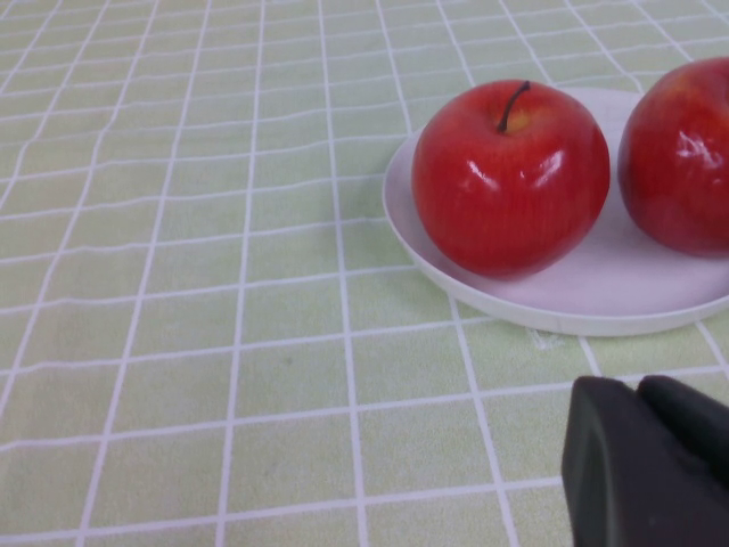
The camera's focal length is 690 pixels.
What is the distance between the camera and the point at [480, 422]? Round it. Its depth is about 10 in.
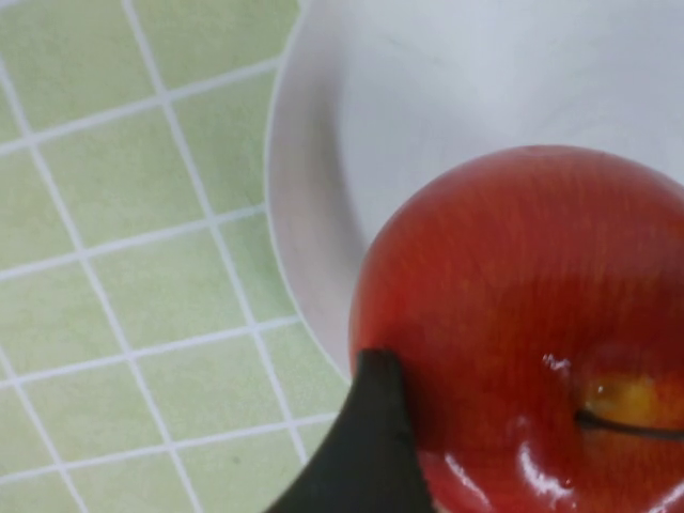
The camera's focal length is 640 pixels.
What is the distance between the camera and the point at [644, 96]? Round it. Its depth is about 7 in.
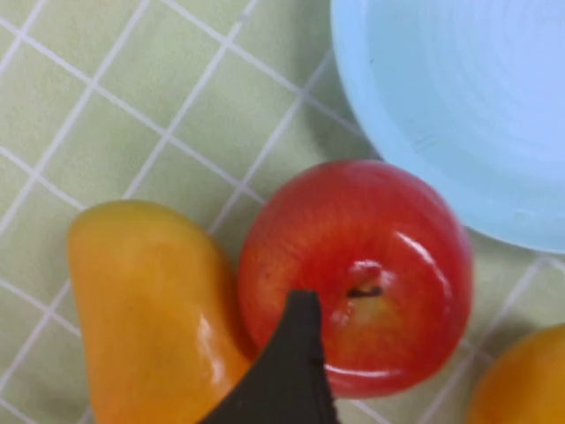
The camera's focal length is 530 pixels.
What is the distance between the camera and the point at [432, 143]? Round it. Its depth is about 9 in.
